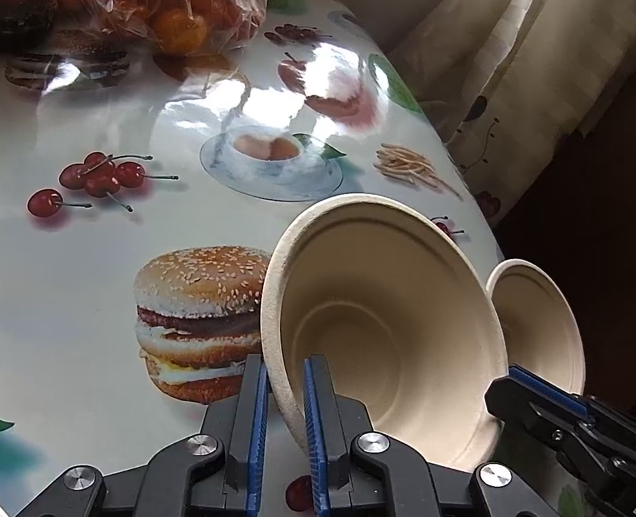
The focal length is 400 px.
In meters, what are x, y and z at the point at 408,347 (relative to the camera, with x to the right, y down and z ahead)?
(0.048, 0.046, 0.200)

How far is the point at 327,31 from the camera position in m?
0.400

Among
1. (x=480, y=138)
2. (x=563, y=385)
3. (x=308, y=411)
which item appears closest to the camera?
(x=308, y=411)

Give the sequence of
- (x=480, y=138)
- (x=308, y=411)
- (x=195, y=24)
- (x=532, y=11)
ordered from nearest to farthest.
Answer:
(x=308, y=411)
(x=195, y=24)
(x=532, y=11)
(x=480, y=138)

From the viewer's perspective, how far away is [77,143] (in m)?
0.191

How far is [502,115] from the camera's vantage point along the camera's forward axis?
0.473 m

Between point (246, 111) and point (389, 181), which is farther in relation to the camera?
point (389, 181)

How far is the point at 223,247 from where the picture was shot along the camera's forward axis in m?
0.214

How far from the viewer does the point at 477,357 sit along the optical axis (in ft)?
0.598

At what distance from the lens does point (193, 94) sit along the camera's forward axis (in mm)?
259

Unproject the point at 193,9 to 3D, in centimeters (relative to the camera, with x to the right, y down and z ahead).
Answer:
(-8.6, -18.3, 23.8)

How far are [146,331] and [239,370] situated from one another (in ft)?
0.161

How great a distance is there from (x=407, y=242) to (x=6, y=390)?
0.643 feet

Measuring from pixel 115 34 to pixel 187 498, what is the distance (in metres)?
0.296

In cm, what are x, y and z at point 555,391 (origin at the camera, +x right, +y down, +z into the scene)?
(11.8, 6.4, 16.2)

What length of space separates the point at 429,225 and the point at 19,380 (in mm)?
200

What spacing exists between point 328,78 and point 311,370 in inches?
12.57

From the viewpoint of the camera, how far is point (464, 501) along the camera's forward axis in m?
0.067

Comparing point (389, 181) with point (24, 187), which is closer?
point (24, 187)

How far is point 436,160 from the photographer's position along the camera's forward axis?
1.214 ft

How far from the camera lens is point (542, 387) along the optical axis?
0.165 m

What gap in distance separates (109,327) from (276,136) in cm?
18.1

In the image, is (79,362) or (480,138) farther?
(480,138)
